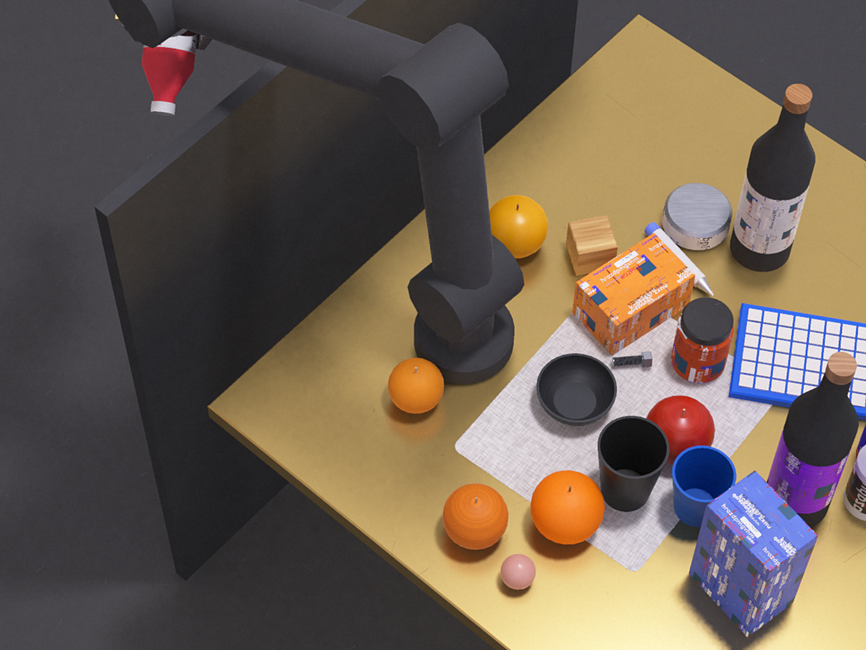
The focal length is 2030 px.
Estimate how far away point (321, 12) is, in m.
2.147
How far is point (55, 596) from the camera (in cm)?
294.5
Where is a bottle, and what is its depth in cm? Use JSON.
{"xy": [775, 188], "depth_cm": 237.3}
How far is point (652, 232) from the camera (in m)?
2.529
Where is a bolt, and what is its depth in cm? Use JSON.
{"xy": [634, 360], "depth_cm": 243.1}
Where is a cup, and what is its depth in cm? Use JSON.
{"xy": [632, 458], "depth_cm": 234.2}
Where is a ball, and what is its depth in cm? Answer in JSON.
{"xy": [518, 571], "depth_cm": 225.3}
